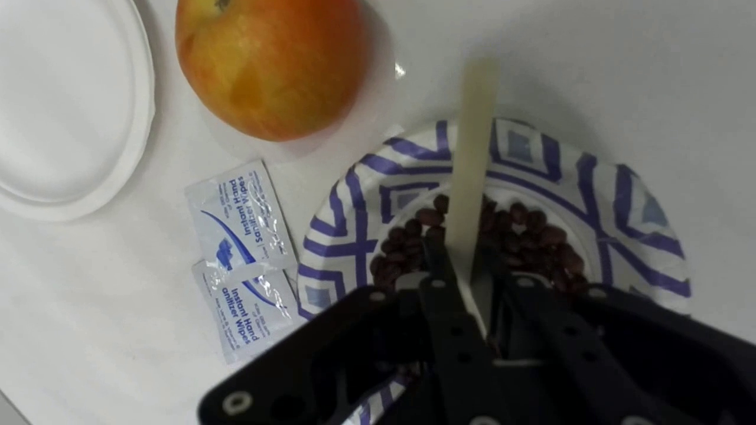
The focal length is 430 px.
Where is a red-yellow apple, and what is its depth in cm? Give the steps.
Position in the image: (271, 65)
Edges: (182, 70), (365, 70)
Size in the image = 365 - 182 = 183 px
True size: about 6.8 cm
Depth = focal length * true size / size in the image = 430 * 6.8 / 183 = 16.0 cm
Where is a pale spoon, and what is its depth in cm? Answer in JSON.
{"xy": [475, 136], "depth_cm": 14.8}
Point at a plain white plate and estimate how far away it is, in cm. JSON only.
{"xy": [65, 100], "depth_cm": 23.7}
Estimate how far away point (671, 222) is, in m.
0.181
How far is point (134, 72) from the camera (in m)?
0.216
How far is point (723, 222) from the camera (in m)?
0.177
